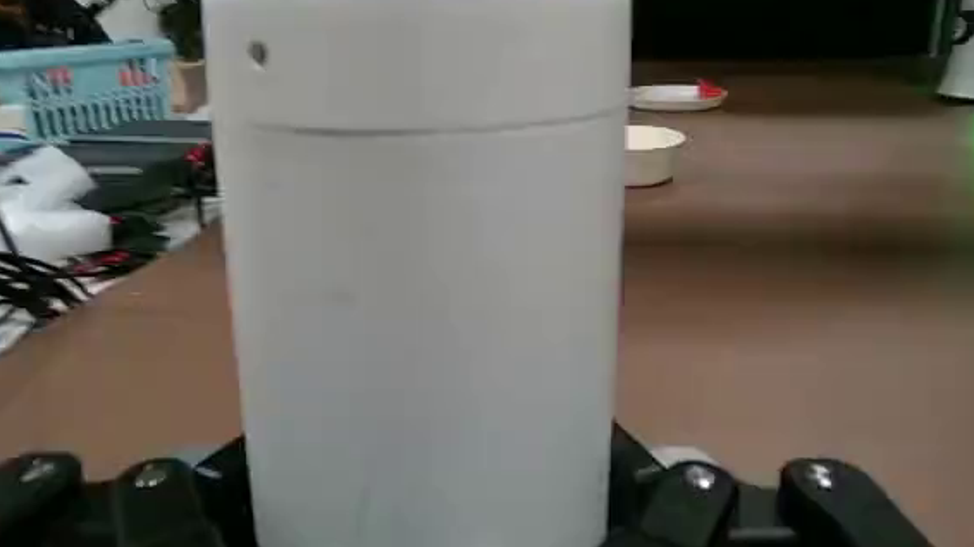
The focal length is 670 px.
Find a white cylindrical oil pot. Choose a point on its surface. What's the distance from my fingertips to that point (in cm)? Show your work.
Where the fingertips would meet: pixel (454, 394), depth ≈ 15.6 cm
White cylindrical oil pot: pixel (427, 272), depth ≈ 7.5 cm
Forward = object depth − fingertip depth = 7.5 − 15.6 = -8.1 cm
Right of the fingertips ≈ 0.1 cm
Down from the fingertips ≈ -4.0 cm
Straight-line distance = √(forward² + right² + down²) = √((-8.1)² + 0.1² + (-4.0)²) = 9.0 cm
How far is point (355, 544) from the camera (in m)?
0.083
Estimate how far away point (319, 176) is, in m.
0.073
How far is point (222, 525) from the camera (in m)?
0.084
